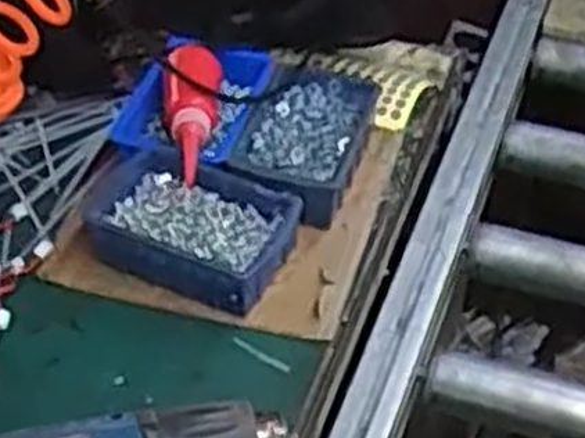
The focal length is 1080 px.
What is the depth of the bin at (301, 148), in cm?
90.3
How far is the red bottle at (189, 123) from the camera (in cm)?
87.0
